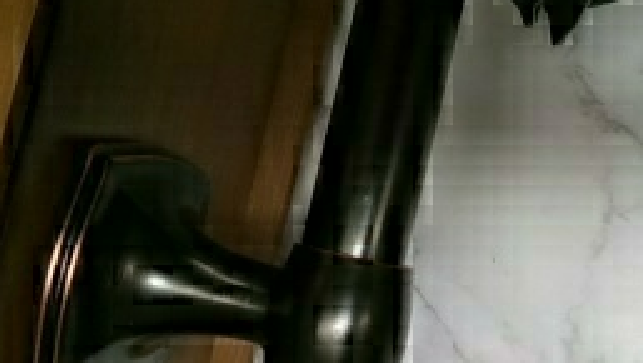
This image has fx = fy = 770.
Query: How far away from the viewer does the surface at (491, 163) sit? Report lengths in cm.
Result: 21.3
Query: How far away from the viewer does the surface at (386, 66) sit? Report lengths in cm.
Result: 12.1
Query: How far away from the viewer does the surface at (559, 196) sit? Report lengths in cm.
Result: 20.6
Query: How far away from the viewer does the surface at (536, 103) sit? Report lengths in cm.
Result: 21.1
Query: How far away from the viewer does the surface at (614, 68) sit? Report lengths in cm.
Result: 20.5
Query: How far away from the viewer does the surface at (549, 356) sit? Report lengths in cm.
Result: 20.4
